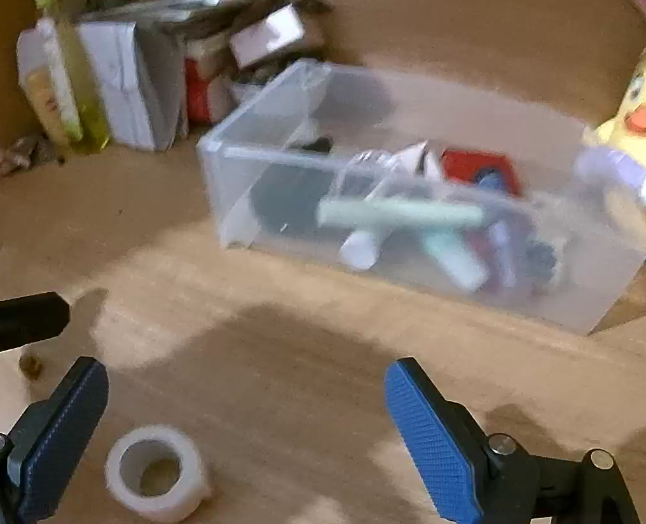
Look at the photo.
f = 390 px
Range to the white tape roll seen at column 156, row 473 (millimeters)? 144
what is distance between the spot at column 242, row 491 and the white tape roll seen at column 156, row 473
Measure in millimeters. 40
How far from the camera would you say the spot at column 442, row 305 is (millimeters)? 221
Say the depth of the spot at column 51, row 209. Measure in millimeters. 282
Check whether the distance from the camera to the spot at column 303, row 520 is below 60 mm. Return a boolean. false
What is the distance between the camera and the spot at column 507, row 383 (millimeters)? 184
